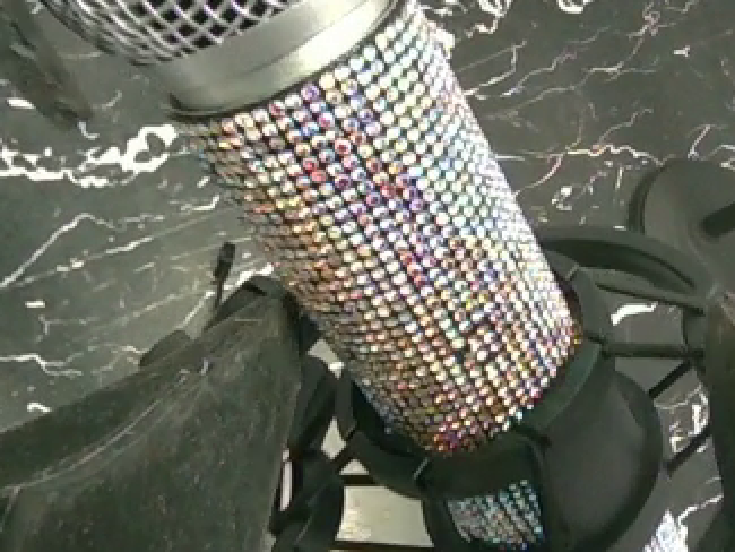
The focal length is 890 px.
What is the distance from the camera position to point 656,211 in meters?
0.596

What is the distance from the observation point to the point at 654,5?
0.655 m

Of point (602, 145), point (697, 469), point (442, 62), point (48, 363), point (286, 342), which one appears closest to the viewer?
point (442, 62)

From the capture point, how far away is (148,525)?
94 mm

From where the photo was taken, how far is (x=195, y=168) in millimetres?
550

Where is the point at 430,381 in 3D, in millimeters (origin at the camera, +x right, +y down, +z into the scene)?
(10, 16, 137)

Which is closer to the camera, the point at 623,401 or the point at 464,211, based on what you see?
the point at 464,211

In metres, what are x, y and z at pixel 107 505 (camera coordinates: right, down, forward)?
(-0.022, 0.020, 0.084)

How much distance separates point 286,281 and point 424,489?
1.66 inches

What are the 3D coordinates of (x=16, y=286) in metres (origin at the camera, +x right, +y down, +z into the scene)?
(-0.187, 0.004, 0.516)

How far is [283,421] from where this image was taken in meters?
0.145

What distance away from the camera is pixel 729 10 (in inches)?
26.43

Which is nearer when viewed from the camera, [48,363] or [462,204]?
[462,204]

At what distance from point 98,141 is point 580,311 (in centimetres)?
44.2

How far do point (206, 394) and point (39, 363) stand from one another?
43.0cm

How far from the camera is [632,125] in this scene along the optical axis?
2.051 feet

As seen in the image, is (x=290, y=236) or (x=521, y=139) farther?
(x=521, y=139)

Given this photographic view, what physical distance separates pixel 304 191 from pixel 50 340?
0.428 m

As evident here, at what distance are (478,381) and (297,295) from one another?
30mm

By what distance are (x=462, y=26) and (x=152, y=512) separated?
0.561 meters

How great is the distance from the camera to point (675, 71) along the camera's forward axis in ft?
2.115

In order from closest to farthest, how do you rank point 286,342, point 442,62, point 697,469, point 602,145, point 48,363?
1. point 442,62
2. point 286,342
3. point 48,363
4. point 697,469
5. point 602,145

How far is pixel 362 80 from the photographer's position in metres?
0.113
